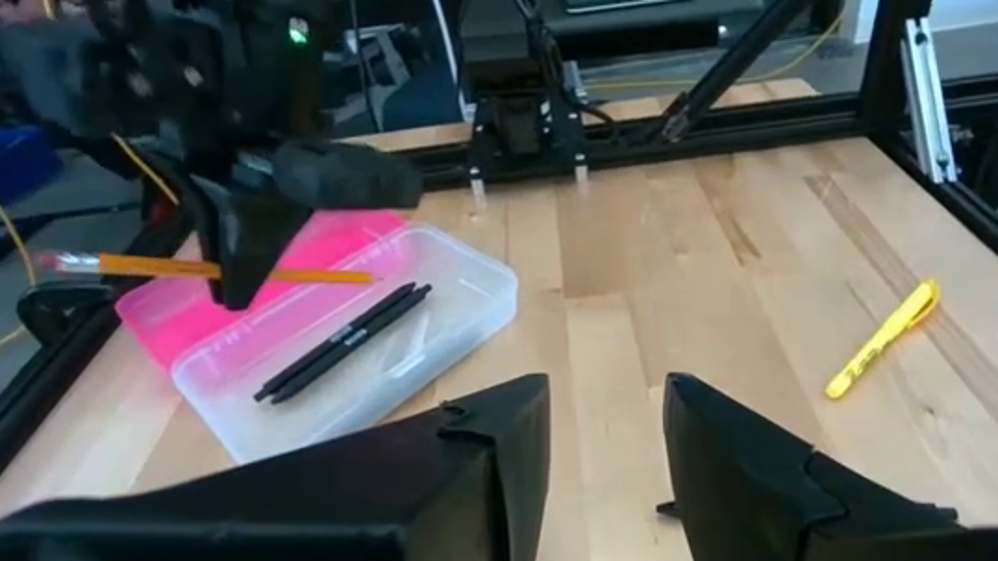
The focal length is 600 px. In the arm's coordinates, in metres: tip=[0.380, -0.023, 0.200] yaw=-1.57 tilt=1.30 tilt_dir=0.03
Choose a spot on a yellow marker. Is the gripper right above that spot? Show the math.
Yellow marker: pixel (921, 302)
Where the gripper would land: below the image
Gap right in the image: about 0.222 m
Gap up in the image: about 0.249 m
Image right, in the arm's axes = (cos(yaw), sin(yaw)) = (cos(-1.57), sin(-1.57)) = (0.001, -1.000)
Image up, in the arm's axes = (-sin(yaw), cos(yaw)) = (1.000, 0.001)
Move = gap right * image right + gap up * image up = 0.222 * (0.001, -1.000) + 0.249 * (1.000, 0.001) = (0.249, -0.222) m
New position = tip + move = (0.380, -0.023) + (0.249, -0.222) = (0.629, -0.245) m
Length of the move = sqrt(0.249^2 + (-0.222)^2) = 0.334 m
Lined up (within 0.02 m)? 0.334 >= 0.02, so no
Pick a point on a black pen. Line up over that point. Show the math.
Black pen: pixel (402, 291)
Where the gripper would land: below the image
Gap right in the image: about -0.147 m
Gap up in the image: about 0.308 m
Image right, in the arm's axes = (cos(yaw), sin(yaw)) = (cos(-1.57), sin(-1.57)) = (0.001, -1.000)
Image up, in the arm's axes = (-sin(yaw), cos(yaw)) = (1.000, 0.001)
Move = gap right * image right + gap up * image up = -0.147 * (0.001, -1.000) + 0.308 * (1.000, 0.001) = (0.308, 0.147) m
New position = tip + move = (0.380, -0.023) + (0.308, 0.147) = (0.688, 0.124) m
Length of the move = sqrt(0.308^2 + 0.147^2) = 0.341 m
Lined up before the move (within 0.02 m)? 0.341 >= 0.02, so no
